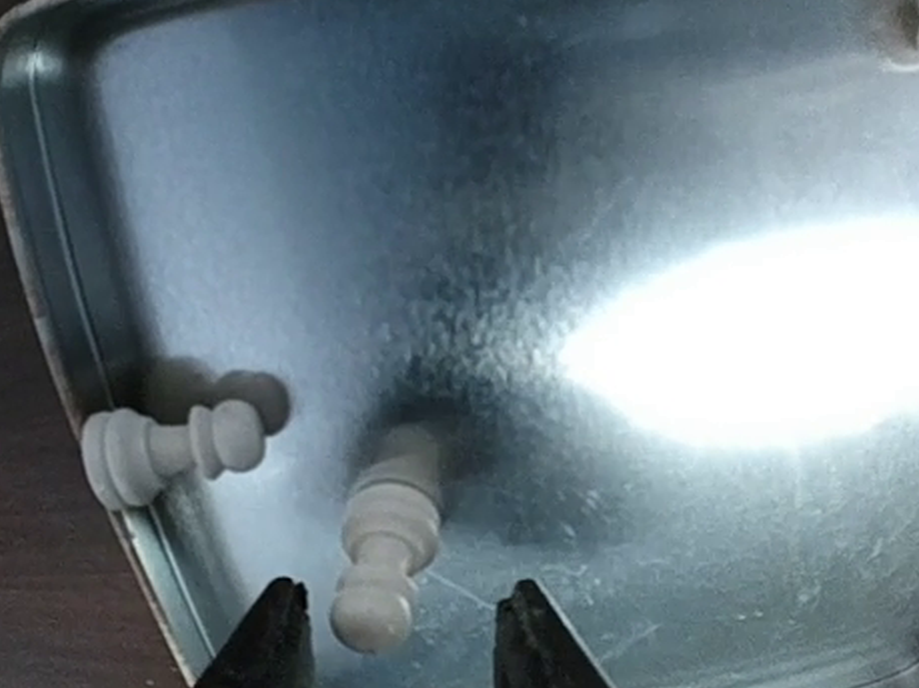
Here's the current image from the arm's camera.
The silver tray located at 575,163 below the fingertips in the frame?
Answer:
no
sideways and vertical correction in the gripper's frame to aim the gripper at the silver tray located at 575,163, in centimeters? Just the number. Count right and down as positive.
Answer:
2.3, -6.2
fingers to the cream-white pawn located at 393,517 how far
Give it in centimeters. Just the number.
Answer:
1.5
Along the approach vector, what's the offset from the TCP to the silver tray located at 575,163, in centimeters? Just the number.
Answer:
2.4
